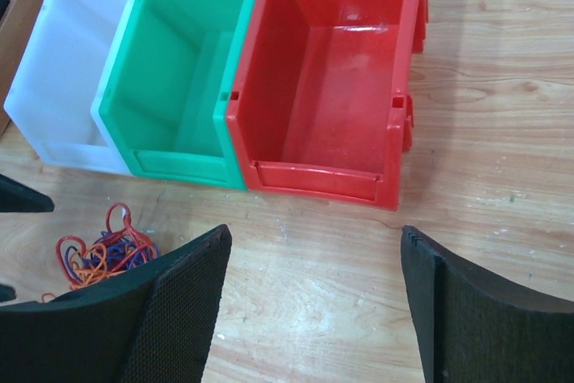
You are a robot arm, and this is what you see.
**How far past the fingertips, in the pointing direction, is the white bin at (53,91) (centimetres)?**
21.2 centimetres

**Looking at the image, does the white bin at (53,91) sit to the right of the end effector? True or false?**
false

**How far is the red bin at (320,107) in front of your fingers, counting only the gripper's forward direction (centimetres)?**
17.2 centimetres

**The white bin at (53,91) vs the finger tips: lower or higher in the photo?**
higher

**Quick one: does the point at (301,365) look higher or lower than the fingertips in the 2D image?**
lower

